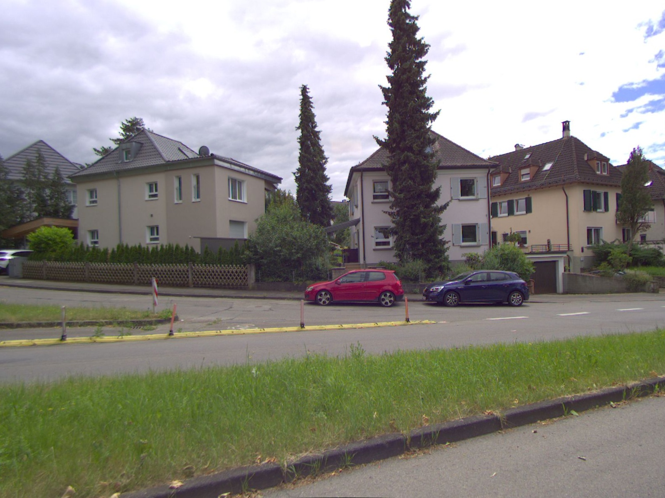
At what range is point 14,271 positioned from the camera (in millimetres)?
25663

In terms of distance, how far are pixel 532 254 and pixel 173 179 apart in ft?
78.0

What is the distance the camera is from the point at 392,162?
22878mm

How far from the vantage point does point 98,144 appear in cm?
5694

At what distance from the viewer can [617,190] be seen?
95.2ft

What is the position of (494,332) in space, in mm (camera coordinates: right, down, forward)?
(3640, 1793, 9045)

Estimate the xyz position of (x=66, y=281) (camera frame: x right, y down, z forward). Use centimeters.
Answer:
(-1389, 164, 2185)

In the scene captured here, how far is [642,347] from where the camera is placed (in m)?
5.63

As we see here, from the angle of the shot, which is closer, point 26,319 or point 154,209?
point 26,319

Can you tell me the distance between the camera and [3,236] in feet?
99.8

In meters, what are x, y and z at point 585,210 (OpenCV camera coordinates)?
(20.15, -2.96, 31.97)

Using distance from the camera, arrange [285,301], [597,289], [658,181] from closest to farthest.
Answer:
1. [285,301]
2. [597,289]
3. [658,181]

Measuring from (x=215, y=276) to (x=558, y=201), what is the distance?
2711cm

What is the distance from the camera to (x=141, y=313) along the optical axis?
11.3 metres

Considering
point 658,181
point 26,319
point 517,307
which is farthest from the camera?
point 658,181

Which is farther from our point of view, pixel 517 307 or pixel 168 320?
pixel 517 307

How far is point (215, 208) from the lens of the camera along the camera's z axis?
85.6 ft

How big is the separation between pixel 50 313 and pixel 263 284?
10.8 m

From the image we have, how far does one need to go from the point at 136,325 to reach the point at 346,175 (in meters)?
20.1

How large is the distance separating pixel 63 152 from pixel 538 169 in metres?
42.4

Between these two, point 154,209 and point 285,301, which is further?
point 154,209

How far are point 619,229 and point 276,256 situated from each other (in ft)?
100

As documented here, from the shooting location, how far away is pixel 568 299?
54.7ft
